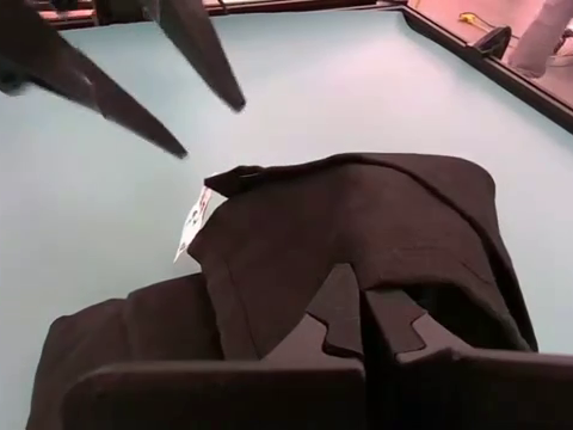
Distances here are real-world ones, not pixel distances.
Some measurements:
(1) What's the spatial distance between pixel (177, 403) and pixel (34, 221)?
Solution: 29.7 cm
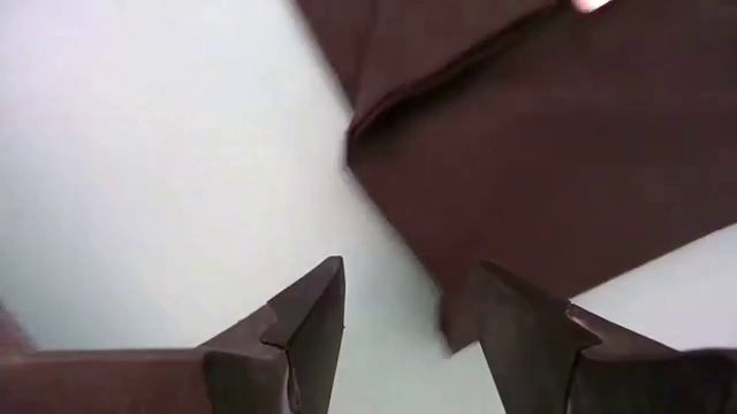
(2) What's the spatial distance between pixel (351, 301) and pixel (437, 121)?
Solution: 8.8 cm
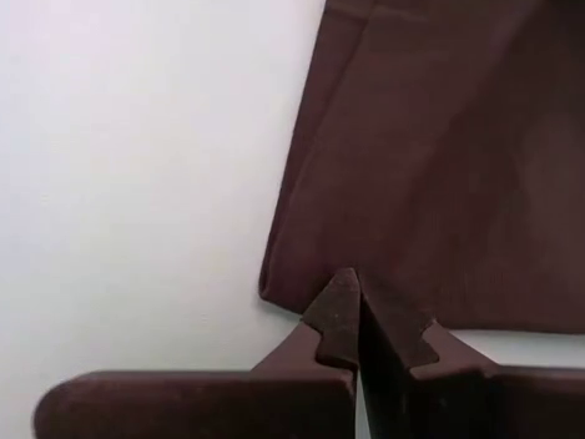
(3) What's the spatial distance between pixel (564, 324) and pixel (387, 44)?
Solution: 11.1 cm
